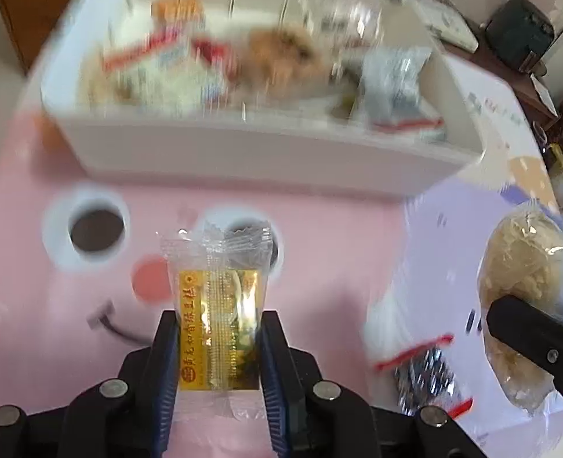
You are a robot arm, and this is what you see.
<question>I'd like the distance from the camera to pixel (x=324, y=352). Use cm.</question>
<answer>23.7 centimeters</answer>
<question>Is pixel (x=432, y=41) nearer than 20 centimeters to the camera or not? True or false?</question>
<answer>false</answer>
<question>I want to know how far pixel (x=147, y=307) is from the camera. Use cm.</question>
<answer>21.6 centimeters</answer>
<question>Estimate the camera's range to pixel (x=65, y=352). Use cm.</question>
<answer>18.9 centimeters</answer>
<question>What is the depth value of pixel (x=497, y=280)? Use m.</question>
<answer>0.136 meters</answer>
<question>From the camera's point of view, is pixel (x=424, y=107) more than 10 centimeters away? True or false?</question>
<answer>true</answer>
